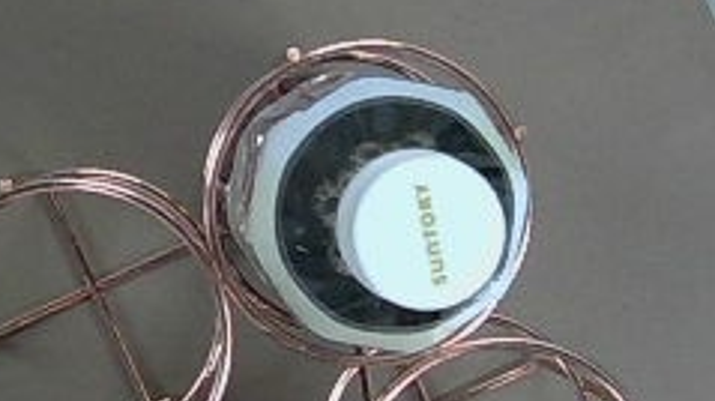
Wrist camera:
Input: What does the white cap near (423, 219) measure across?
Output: It measures about 0.037 meters.
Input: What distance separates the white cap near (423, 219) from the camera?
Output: 0.308 meters.
